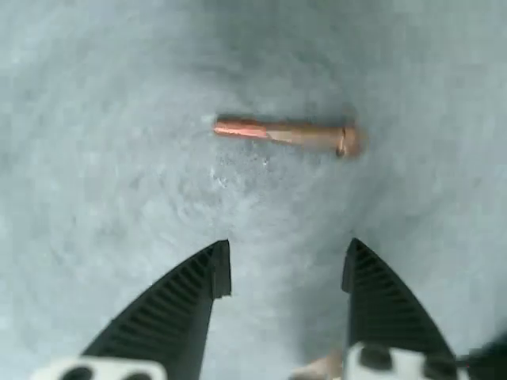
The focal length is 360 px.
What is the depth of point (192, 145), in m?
0.192
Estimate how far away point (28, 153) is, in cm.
19.2
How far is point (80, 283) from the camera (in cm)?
22.5
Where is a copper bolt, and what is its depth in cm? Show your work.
Pixel: (344, 138)
Opposite edges: (225, 135), (361, 139)
Size in the image = √((361 - 225)² + (139 - 135)²) = 136 px
True size ≈ 7.3 cm
Depth = focal length × true size / size in the image = 360 × 7.3 / 136 = 19.3 cm
